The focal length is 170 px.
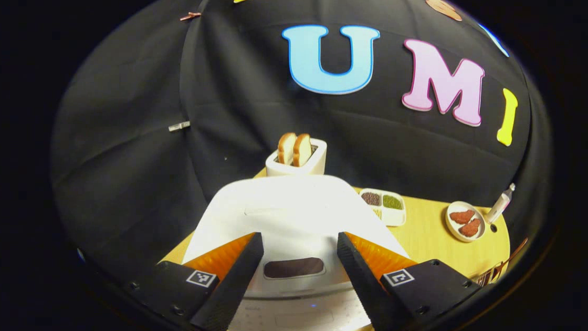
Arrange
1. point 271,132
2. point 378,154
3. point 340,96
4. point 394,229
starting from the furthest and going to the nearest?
point 271,132 > point 378,154 > point 340,96 > point 394,229

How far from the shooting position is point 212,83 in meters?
0.59

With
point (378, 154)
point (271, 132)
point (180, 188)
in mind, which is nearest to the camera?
point (378, 154)

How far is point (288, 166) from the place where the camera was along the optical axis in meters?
0.40

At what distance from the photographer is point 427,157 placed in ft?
1.51

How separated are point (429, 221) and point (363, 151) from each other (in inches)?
14.51

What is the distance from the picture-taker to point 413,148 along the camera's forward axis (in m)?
0.47

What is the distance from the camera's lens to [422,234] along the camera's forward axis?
13.35 inches

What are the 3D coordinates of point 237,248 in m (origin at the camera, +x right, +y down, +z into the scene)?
(-0.047, 0.078, 0.119)

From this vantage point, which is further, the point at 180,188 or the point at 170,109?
the point at 180,188

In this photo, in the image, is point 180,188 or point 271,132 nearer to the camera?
point 271,132

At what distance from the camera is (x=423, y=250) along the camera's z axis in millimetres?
288

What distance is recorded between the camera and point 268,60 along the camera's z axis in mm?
502

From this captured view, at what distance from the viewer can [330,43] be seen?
1.308 feet

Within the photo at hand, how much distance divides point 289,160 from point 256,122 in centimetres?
31.7

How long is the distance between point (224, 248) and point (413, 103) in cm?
60.6

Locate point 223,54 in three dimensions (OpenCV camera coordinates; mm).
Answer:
(-297, -522, 508)

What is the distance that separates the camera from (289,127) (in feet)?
1.99

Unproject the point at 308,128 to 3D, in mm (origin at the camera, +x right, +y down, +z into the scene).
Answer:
(53, -150, 585)

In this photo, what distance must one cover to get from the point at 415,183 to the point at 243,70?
0.84 m

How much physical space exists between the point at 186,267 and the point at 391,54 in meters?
0.66

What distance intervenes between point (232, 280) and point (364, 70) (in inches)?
23.42
